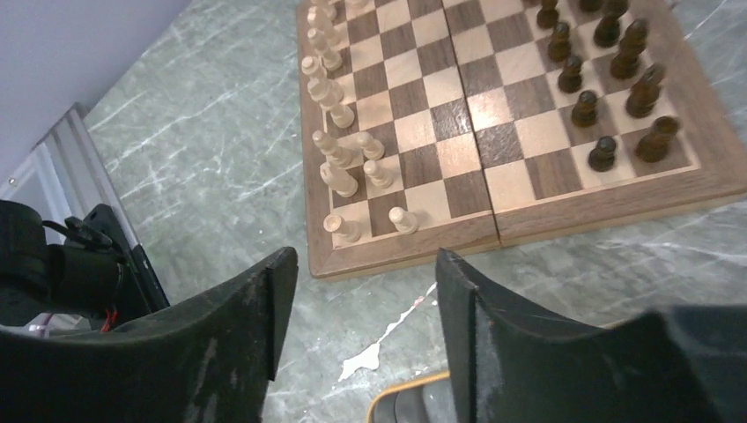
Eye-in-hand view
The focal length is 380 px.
Which direction and how far sideways to align the fingertips with the square wooden chessboard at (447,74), in mm? No need to be exact. Format: JSON Positive means right.
Answer:
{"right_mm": 58}
Compute the distance along the gripper's forward axis from the finger tips to the square wooden chessboard. [mm] No need to be exact. Format: JSON
Answer:
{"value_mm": 195}
